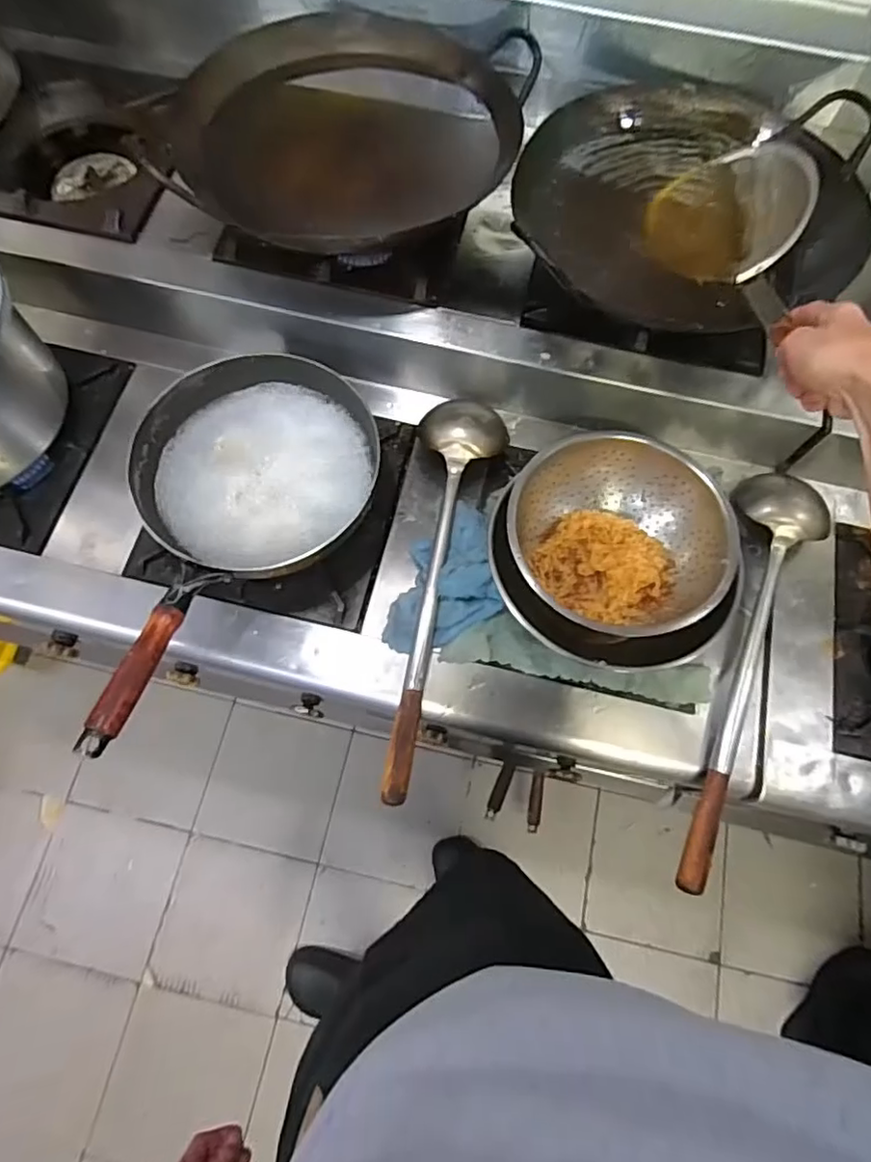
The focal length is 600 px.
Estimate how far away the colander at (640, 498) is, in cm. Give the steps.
Edges: (506, 535), (740, 535)
Physical size ≈ 26.8 cm
Apparent size = 740 - 506 = 234 px
Depth = focal length · physical size / apparent size = 600 · 26.8 / 234 = 68.7 cm
